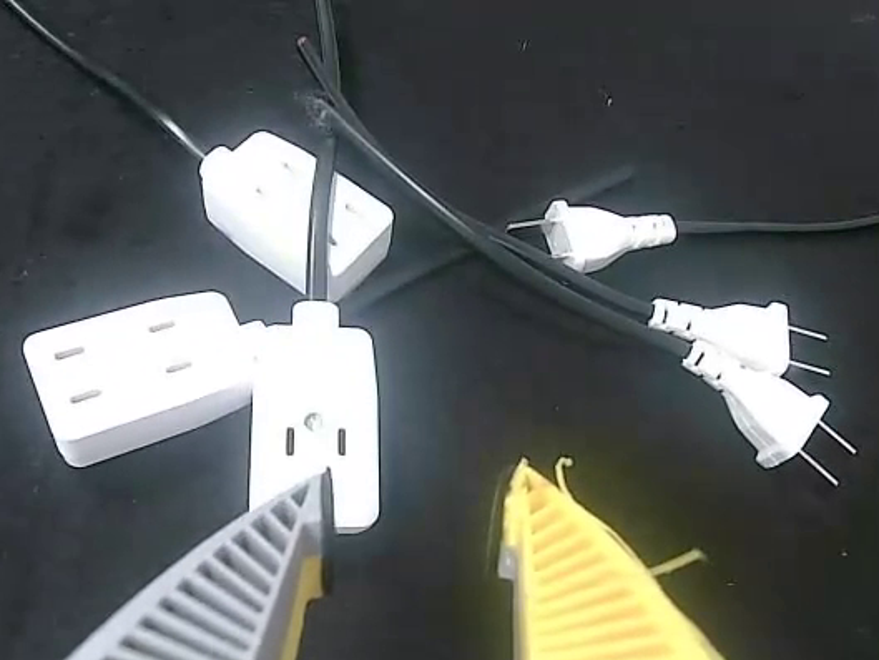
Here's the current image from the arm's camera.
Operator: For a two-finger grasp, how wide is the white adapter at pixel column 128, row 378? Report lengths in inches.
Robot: About 1.3 in.
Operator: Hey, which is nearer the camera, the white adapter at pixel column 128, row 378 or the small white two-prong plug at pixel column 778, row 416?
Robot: The white adapter is closer.
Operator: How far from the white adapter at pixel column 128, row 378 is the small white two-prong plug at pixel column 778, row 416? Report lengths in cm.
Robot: Approximately 16.7 cm.
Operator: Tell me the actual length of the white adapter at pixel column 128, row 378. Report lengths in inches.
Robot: About 2.0 in.
